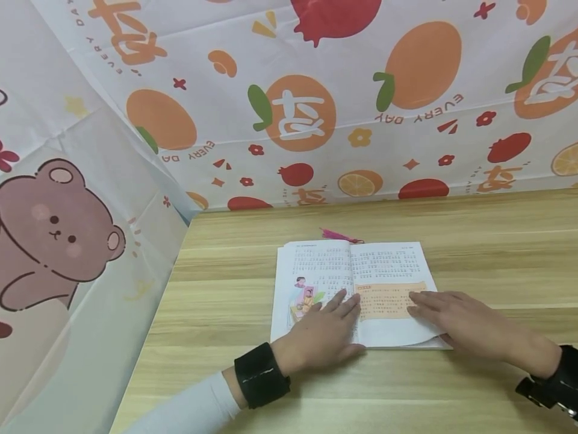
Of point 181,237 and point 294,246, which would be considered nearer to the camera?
point 294,246

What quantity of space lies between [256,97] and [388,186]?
1.180 feet

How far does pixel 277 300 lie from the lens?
531 mm

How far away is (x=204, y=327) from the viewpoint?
517 mm

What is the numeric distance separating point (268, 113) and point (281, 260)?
1.017 ft

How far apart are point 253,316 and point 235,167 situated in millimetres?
327

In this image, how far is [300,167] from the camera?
58.6cm

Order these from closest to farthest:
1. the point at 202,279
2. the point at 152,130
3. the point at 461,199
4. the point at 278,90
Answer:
the point at 278,90 < the point at 152,130 < the point at 202,279 < the point at 461,199

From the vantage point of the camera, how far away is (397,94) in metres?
0.454

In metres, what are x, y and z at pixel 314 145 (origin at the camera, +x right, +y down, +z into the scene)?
(0.048, -0.150, 0.538)

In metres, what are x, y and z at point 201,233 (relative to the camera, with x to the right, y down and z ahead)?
(-0.205, 0.043, 0.672)

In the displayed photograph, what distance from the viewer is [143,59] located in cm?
41.4

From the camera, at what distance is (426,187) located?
645mm

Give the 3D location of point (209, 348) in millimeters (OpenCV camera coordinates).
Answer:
(-136, 251, 491)

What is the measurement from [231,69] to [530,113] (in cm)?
50.9

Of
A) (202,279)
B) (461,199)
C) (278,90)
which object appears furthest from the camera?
(461,199)

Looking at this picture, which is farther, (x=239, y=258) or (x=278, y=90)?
(x=239, y=258)

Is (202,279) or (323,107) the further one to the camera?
(202,279)

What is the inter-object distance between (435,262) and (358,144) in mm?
298

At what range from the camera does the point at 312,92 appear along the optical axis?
454mm

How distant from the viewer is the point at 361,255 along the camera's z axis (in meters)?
0.565

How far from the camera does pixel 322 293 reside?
514 mm

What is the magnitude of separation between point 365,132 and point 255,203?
0.322 meters
